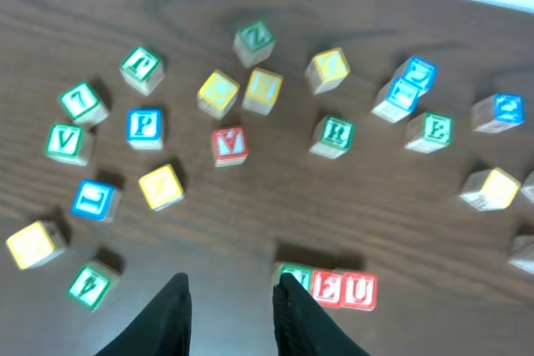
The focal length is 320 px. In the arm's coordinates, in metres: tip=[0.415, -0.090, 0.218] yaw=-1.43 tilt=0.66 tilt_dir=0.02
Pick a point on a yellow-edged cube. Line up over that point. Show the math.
Yellow-edged cube: at (264, 86)
Spot straight below the gripper: (205, 258)
Offset right in the picture ≈ 0.052 m
Offset up in the picture ≈ 0.165 m
Picture right, in the arm's axes = (cos(yaw), sin(yaw)) = (cos(-1.43), sin(-1.43)) = (0.140, -0.990)
Picture up, in the arm's axes = (-sin(yaw), cos(yaw)) = (0.990, 0.140)
Move = offset right × picture right + offset up × picture up = 0.052 × (0.140, -0.990) + 0.165 × (0.990, 0.140) = (0.171, -0.028) m
Target = tip + move = (0.415, -0.090) + (0.171, -0.028) = (0.586, -0.118) m
Distance to move = √(0.171² + (-0.028)²) = 0.173 m
Lined up before the move (within 0.02 m)? 0.173 ≥ 0.02, so no
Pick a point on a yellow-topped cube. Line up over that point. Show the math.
Yellow-topped cube: at (160, 185)
Spot straight below the gripper: (205, 258)
Offset right in the picture ≈ -0.043 m
Offset up in the picture ≈ 0.065 m
Picture right, in the arm's axes = (cos(yaw), sin(yaw)) = (cos(-1.43), sin(-1.43)) = (0.140, -0.990)
Picture up, in the arm's axes = (-sin(yaw), cos(yaw)) = (0.990, 0.140)
Move = offset right × picture right + offset up × picture up = -0.043 × (0.140, -0.990) + 0.065 × (0.990, 0.140) = (0.058, 0.052) m
Target = tip + move = (0.415, -0.090) + (0.058, 0.052) = (0.473, -0.038) m
Distance to move = √(0.058² + 0.052²) = 0.078 m
Lined up before the move (within 0.02 m)? 0.078 ≥ 0.02, so no
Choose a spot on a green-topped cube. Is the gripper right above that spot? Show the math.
Green-topped cube: at (142, 64)
Spot straight below the gripper: (205, 258)
Offset right in the picture ≈ -0.067 m
Offset up in the picture ≈ 0.183 m
Picture right, in the arm's axes = (cos(yaw), sin(yaw)) = (cos(-1.43), sin(-1.43)) = (0.140, -0.990)
Picture up, in the arm's axes = (-sin(yaw), cos(yaw)) = (0.990, 0.140)
Move = offset right × picture right + offset up × picture up = -0.067 × (0.140, -0.990) + 0.183 × (0.990, 0.140) = (0.172, 0.092) m
Target = tip + move = (0.415, -0.090) + (0.172, 0.092) = (0.587, 0.002) m
Distance to move = √(0.172² + 0.092²) = 0.195 m
Lined up (within 0.02 m)? 0.195 ≥ 0.02, so no
